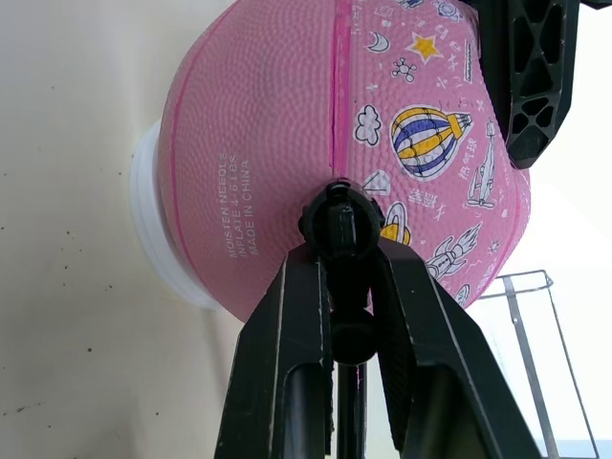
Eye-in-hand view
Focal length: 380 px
At what distance from the camera does the point at (189, 71) appear? (in centimetres)
Answer: 13cm
Has the point at (207, 274) got more than 9cm of space between it and the camera? Return a boolean.
Answer: true
depth from camera for the point at (268, 173)
(in centimetres)
Answer: 11cm
What distance is the point at (51, 388) from the camera at? (in centimetres)
Answer: 12cm
Determine whether the point at (222, 75) is located at a distance greater than 7.3cm from the camera. Return a boolean.
Answer: true
Of the point at (87, 371) and the point at (126, 184), which has the smaller depth?
Answer: the point at (87, 371)
Using depth, how far is the point at (268, 173) from the point at (87, 371)? (in centimetres)
Answer: 10cm
Please compute the straight-line distance between the point at (207, 274) and the point at (189, 71). (in centimetres)
Answer: 8cm
